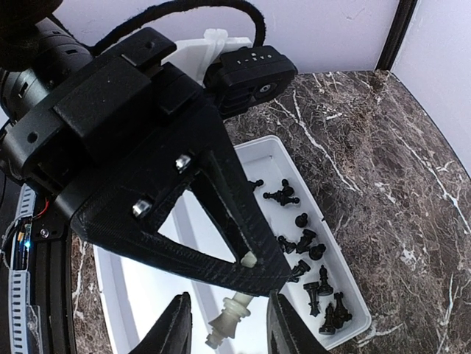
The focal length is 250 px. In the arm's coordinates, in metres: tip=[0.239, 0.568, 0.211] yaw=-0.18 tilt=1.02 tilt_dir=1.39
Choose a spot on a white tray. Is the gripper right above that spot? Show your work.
White tray: at (133, 310)
Spot straight below the gripper: (229, 306)
Gap right in the picture ≈ -0.116 m
Gap up in the picture ≈ 0.001 m
Picture right, in the arm's axes = (cos(yaw), sin(yaw)) = (cos(-0.18), sin(-0.18)) = (0.984, -0.179)
Picture up, in the arm's axes = (-sin(yaw), cos(yaw)) = (0.179, 0.984)
Move = gap right · picture right + gap up · picture up = -0.116 · (0.984, -0.179) + 0.001 · (0.179, 0.984) = (-0.114, 0.022) m
Target = tip + move = (0.239, 0.568) + (-0.114, 0.022) = (0.125, 0.590) m
Distance to move = √((-0.114)² + 0.022²) = 0.116 m
Lined up (within 0.02 m)? 0.116 ≥ 0.02, so no
